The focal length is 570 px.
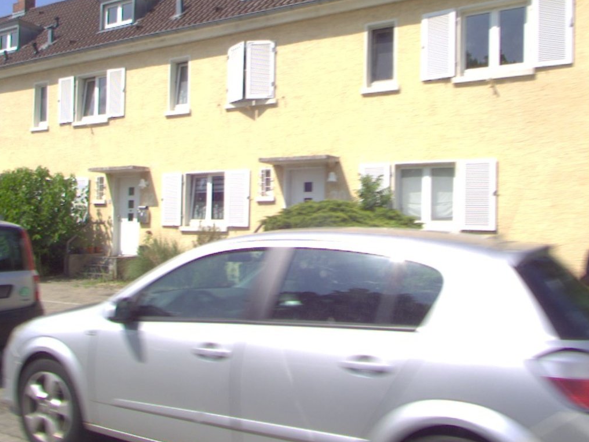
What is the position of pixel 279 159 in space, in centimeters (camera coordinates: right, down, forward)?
(-33, -130, 1250)

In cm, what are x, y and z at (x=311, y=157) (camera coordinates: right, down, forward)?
(36, -130, 1208)

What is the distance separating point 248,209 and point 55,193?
507cm

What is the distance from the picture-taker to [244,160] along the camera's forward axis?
541 inches

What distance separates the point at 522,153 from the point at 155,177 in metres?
9.14

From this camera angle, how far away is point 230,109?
13947 millimetres

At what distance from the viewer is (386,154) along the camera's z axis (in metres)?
11.9

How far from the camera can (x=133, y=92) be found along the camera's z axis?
51.2 feet

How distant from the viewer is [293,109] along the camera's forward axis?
1308cm

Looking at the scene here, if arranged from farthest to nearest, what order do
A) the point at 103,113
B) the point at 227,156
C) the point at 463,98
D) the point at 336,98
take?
the point at 103,113 > the point at 227,156 > the point at 336,98 > the point at 463,98

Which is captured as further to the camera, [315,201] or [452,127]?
[315,201]

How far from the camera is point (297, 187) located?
13189 millimetres

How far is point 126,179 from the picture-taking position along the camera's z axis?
52.3ft

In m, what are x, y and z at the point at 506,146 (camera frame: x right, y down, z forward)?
(4.00, -1.36, 10.78)

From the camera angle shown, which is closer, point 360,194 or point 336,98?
point 360,194

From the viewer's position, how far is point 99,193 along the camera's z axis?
1622cm

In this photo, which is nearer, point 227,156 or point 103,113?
point 227,156

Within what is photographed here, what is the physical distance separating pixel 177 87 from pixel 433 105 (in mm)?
7105

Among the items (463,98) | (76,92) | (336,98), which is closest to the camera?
(463,98)

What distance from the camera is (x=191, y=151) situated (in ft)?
47.7

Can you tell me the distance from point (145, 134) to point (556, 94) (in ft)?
33.3

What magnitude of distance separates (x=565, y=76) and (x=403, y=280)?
9220mm

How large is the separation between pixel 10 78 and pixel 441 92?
14.3 metres
